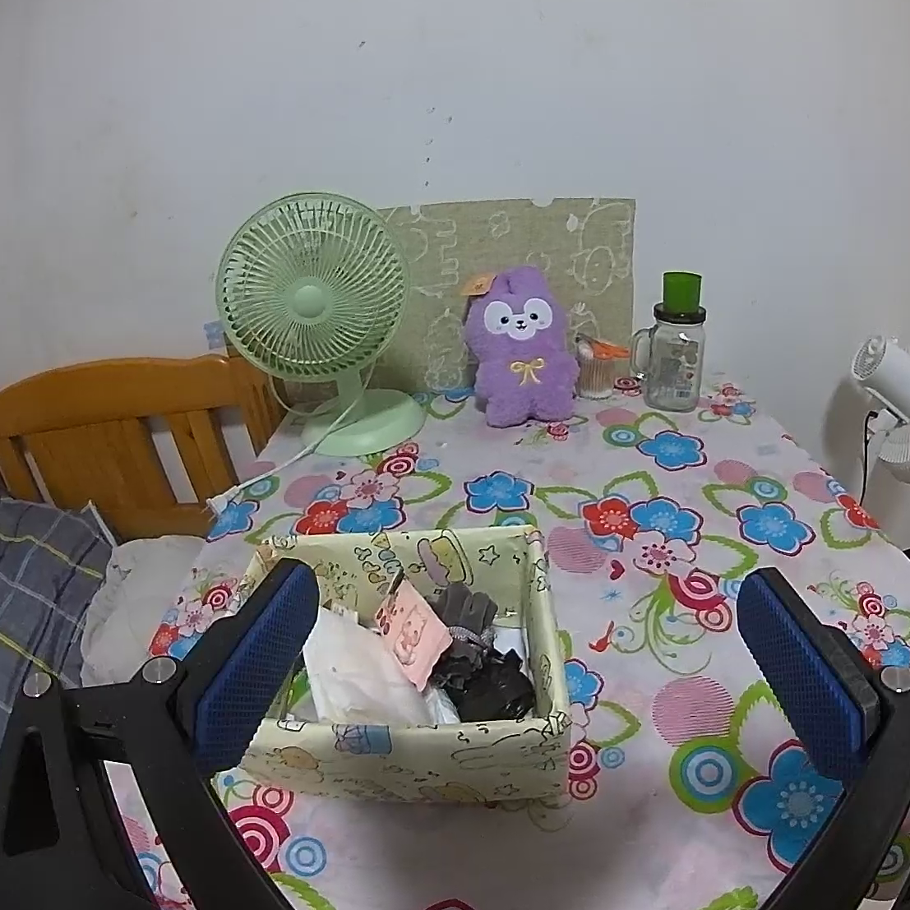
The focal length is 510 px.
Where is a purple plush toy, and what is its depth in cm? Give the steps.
Pixel: (517, 321)
Endpoints: (476, 355), (566, 338)
Span in the image = √((566 − 476)² + (355 − 338)²) = 92 px
Real span ≈ 12.2 cm
Distance = focal length × real span ÷ span in the image = 510 × 12.2 ÷ 92 = 67.6 cm
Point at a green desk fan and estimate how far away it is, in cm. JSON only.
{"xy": [311, 273], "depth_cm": 47.5}
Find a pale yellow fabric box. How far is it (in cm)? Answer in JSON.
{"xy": [499, 759], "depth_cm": 20.4}
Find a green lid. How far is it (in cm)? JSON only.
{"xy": [681, 288], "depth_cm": 62.5}
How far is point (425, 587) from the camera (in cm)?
33.8
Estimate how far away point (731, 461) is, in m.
0.565
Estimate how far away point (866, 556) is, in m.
0.396
